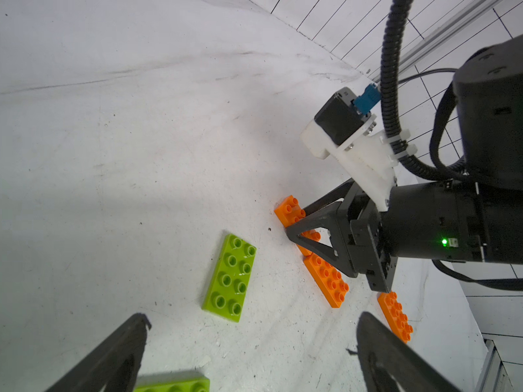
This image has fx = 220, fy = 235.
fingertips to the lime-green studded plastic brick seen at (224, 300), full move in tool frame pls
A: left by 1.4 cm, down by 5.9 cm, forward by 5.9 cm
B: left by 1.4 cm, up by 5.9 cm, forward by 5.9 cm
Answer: A: left by 1.4 cm, down by 5.9 cm, forward by 5.9 cm
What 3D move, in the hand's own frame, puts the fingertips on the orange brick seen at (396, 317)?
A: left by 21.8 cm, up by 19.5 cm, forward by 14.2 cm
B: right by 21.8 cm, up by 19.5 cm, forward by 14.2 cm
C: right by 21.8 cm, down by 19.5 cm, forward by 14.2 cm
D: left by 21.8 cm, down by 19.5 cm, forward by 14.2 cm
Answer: C: right by 21.8 cm, down by 19.5 cm, forward by 14.2 cm
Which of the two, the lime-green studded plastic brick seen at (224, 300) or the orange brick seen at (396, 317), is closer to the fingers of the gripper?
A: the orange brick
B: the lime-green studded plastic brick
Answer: B: the lime-green studded plastic brick
